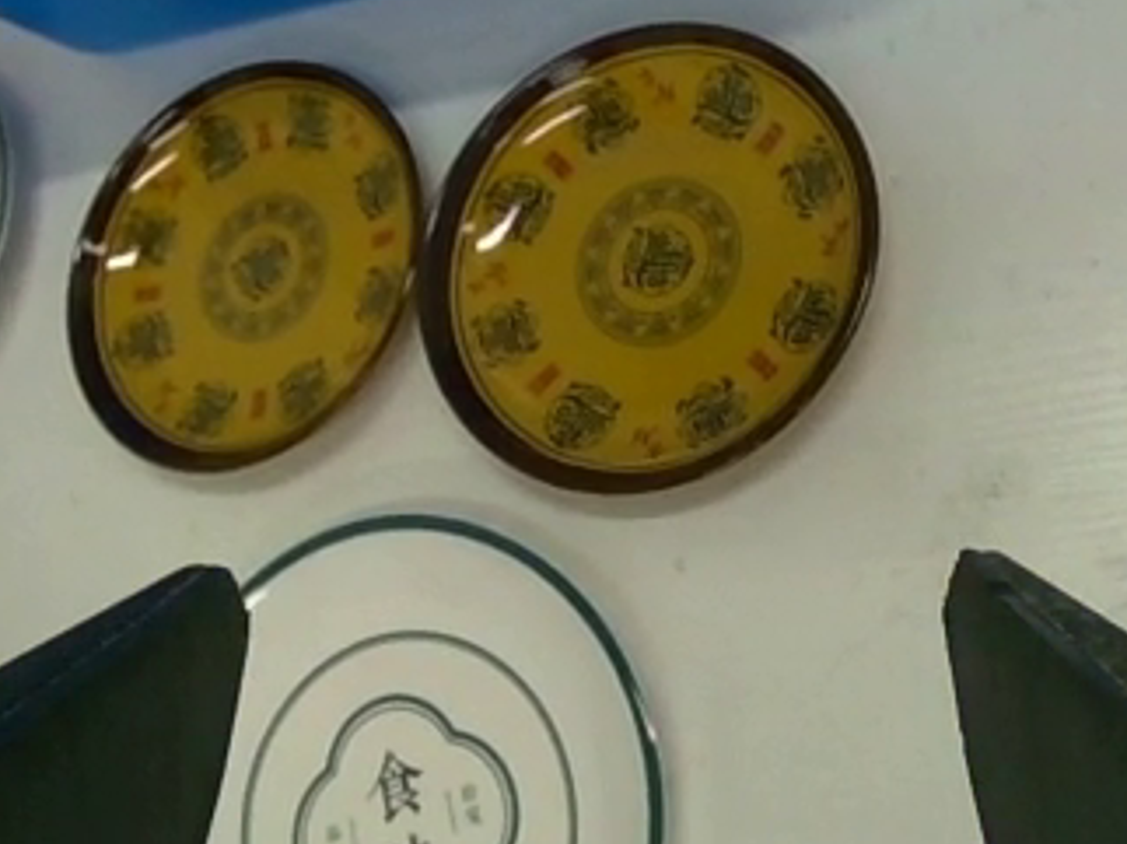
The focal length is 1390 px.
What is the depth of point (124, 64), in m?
0.549
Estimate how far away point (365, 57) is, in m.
0.501
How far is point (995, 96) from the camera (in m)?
0.406
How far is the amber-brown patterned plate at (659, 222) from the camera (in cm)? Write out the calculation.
Physical span ≈ 14.8 cm
Edge pixels: (575, 487), (727, 31)
Apparent span = sqrt((727 - 575)^2 + (487 - 31)^2) = 481 px
Distance = focal length * physical span / apparent span = 1390 * 14.8 / 481 = 42.8 cm
